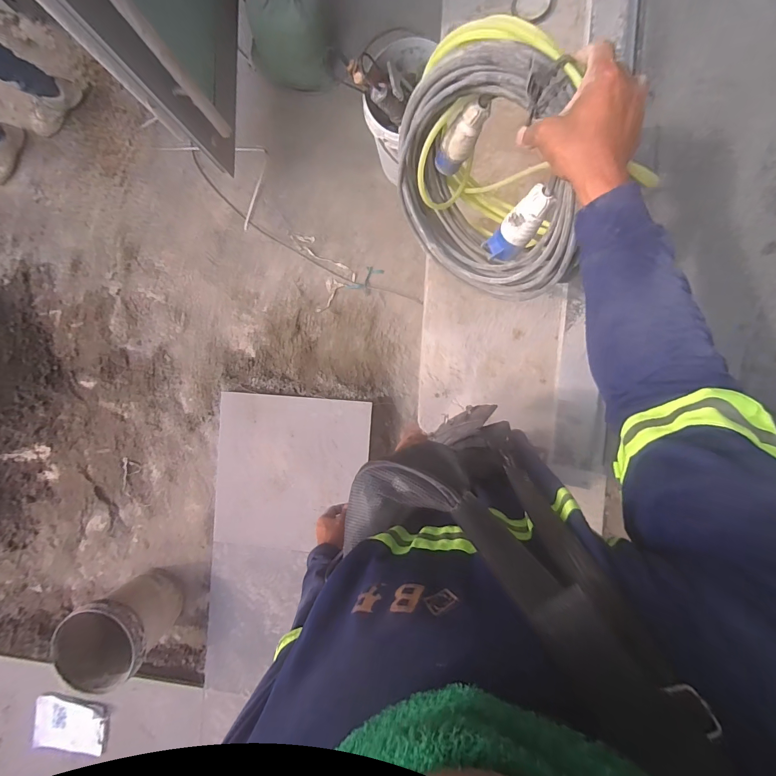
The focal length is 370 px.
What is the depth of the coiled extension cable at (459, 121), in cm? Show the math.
Endpoints: (499, 14), (489, 294)
Real span ≈ 43.2 cm
Span in pixels = √((499 − 489)² + (294 − 14)²) = 280 px
Depth = focal length × real span ÷ span in pixels = 370 × 43.2 ÷ 280 = 57.1 cm
